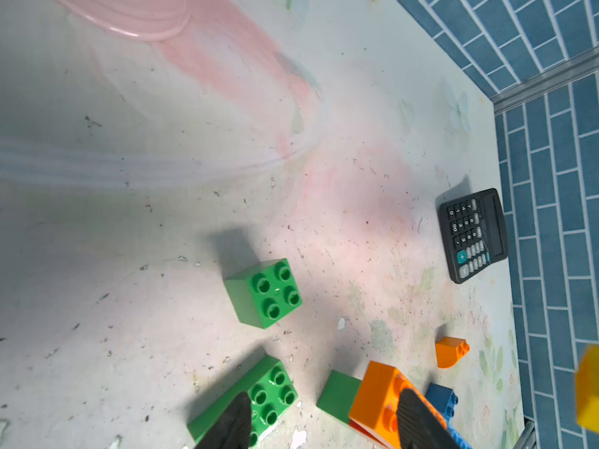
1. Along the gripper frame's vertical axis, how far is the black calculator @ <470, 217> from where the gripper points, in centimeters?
Down 5.7 cm
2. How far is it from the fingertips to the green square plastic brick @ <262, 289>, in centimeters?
7.7 cm
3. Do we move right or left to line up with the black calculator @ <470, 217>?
Right
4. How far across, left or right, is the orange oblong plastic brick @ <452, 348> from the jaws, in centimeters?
Right 16.7 cm
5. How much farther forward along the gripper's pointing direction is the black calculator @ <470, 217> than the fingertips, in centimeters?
32.5 cm
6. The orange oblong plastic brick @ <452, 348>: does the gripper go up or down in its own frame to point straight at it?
Down
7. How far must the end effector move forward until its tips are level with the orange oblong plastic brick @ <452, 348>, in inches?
7.2 in
